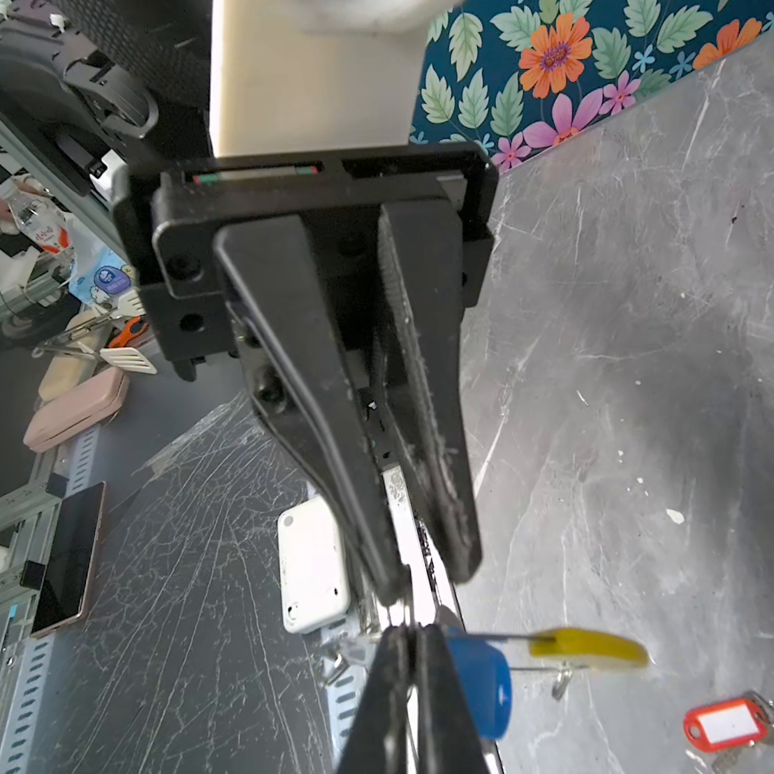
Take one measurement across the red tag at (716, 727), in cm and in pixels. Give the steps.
Actual span ≈ 5.0 cm
Opposite edges: (686, 735), (766, 716)
Span in the image = sqrt((766 - 686)^2 + (735 - 716)^2) = 82 px
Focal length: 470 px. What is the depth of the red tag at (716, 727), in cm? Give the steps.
Distance = focal length * actual span / span in the image = 470 * 5.0 / 82 = 28.7 cm
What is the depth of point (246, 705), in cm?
42.0
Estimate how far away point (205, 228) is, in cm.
10.3
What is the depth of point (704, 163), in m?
0.550
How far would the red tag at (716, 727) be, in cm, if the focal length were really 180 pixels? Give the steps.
Distance = focal length * actual span / span in the image = 180 * 5.0 / 82 = 11.0 cm
